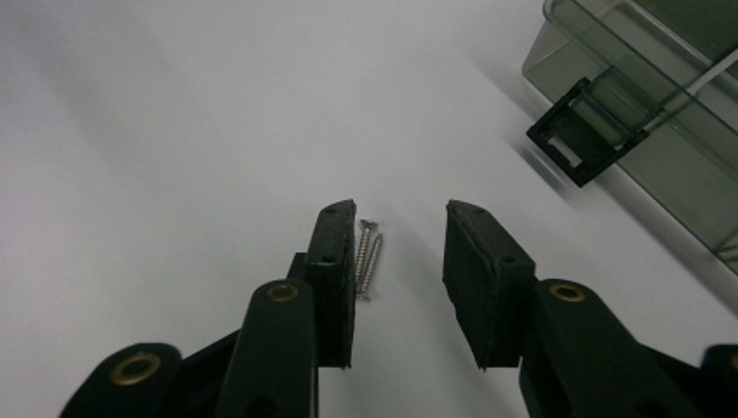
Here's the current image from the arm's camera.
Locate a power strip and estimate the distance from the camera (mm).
Power strip not found

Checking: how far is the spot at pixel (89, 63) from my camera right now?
About 166 mm

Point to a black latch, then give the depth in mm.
(585, 134), 125 mm

